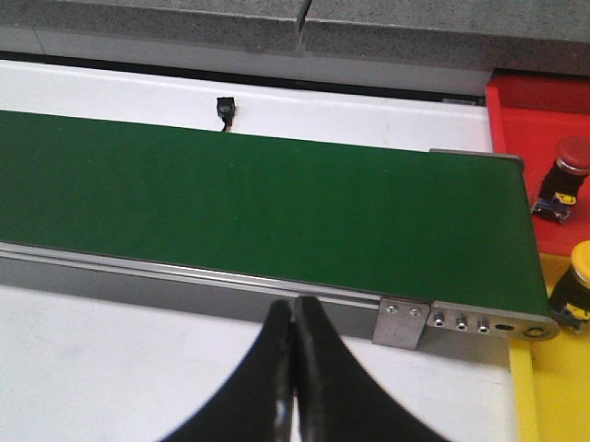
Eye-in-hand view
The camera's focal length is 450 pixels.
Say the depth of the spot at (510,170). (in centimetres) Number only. 37.8
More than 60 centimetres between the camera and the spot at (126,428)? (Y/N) N
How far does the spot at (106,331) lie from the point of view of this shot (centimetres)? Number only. 37.3
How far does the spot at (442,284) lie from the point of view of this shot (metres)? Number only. 0.312
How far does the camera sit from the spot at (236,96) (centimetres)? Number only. 56.9
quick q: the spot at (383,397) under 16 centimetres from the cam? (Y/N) Y
